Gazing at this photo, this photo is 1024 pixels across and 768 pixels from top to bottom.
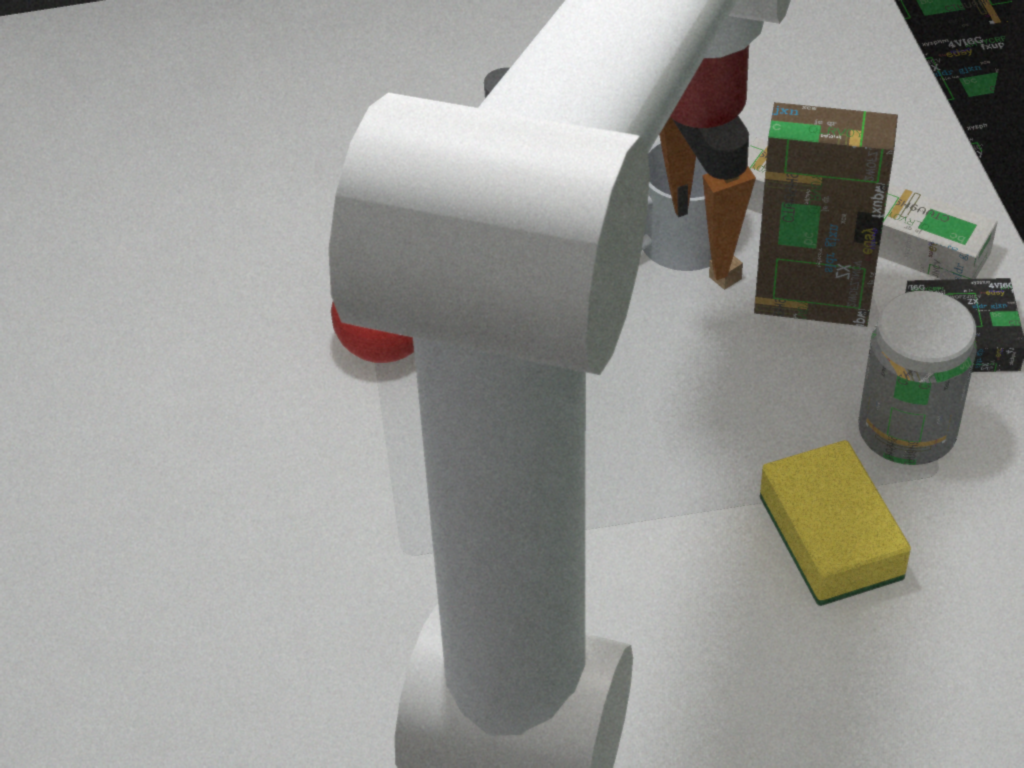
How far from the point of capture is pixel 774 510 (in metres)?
1.280

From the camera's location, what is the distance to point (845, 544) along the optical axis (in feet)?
4.042

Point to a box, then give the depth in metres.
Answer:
(823,212), 1.327 metres

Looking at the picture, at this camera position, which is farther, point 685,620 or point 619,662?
point 685,620

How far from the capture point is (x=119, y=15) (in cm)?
170.3

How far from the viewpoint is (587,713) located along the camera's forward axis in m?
0.931

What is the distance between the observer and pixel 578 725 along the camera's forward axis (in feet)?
3.051

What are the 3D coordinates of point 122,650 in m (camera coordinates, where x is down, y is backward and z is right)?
(0.182, -1.249, -0.266)

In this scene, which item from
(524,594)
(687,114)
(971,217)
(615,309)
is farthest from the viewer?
(971,217)

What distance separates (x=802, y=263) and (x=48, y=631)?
0.608 metres

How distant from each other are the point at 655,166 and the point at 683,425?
228 millimetres

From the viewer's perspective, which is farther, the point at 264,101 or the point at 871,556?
the point at 264,101

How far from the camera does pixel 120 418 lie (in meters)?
1.383

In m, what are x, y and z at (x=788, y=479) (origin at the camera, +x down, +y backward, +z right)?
(0.066, -1.270, 0.192)

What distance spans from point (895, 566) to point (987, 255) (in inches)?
12.84

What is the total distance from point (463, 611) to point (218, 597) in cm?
44.2

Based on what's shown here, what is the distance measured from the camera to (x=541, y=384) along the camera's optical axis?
75.4 cm

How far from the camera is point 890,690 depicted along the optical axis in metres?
1.201
